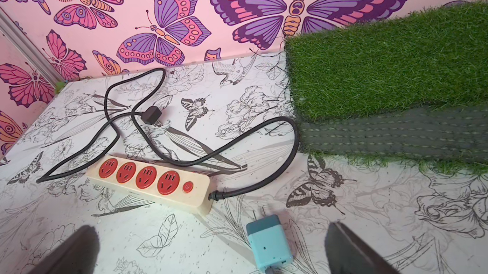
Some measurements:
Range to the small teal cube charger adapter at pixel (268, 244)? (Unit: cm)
Approximately 26.6 cm
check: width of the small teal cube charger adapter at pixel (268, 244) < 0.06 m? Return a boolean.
True
